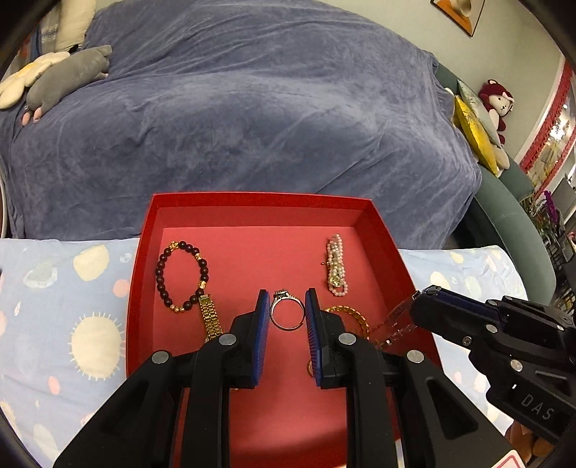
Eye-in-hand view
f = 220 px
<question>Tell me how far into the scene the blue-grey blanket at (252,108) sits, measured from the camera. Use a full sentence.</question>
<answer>The range from the camera to the blue-grey blanket at (252,108) is 49.4cm.</answer>
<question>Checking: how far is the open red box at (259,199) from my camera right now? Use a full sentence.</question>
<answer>The estimated depth of the open red box at (259,199) from the camera is 21.7cm.</answer>
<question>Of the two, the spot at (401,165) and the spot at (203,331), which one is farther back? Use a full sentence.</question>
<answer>Checking the spot at (401,165) against the spot at (203,331), the farther from the camera turns out to be the spot at (401,165).</answer>
